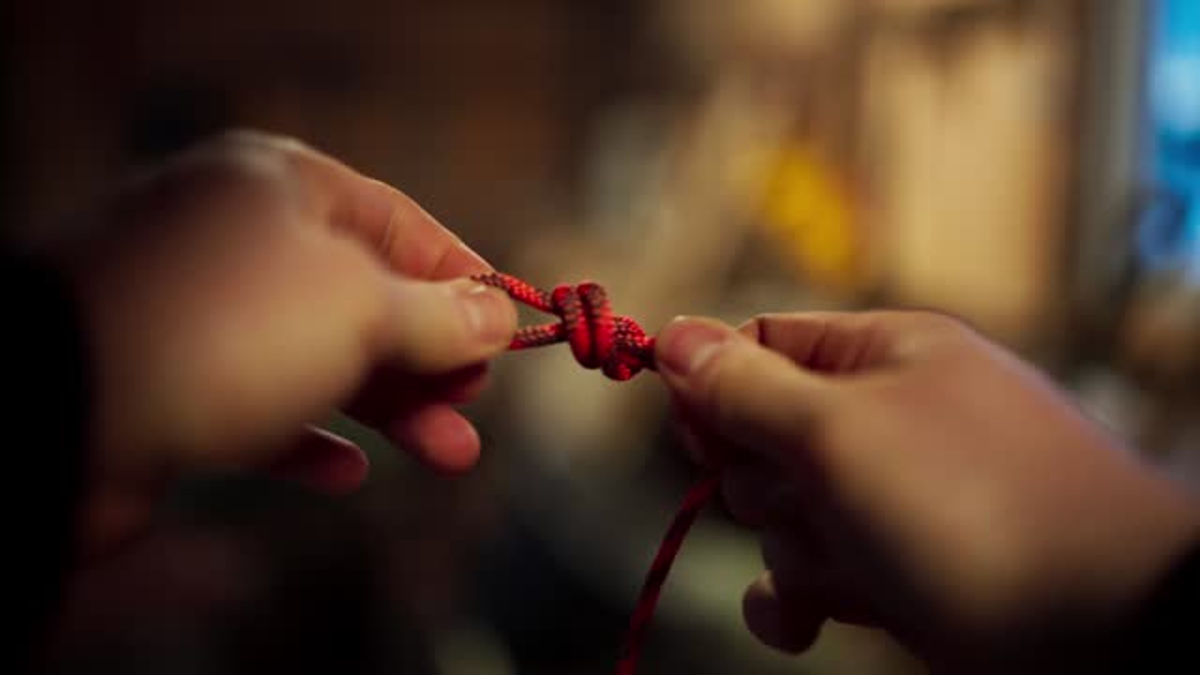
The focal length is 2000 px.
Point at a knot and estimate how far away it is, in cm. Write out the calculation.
Position in the image: (580, 325)
Endpoints: (477, 274), (653, 362)
Span in pixels = sqrt((653 - 477)**2 + (362 - 274)**2) = 197 px
Physical span ~ 6.0 cm
Distance = focal length * physical span / span in pixels = 2000 * 6.0 / 197 = 60.9 cm
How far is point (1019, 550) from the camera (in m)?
0.518
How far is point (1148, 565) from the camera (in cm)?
50.8
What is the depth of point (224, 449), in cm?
54.1
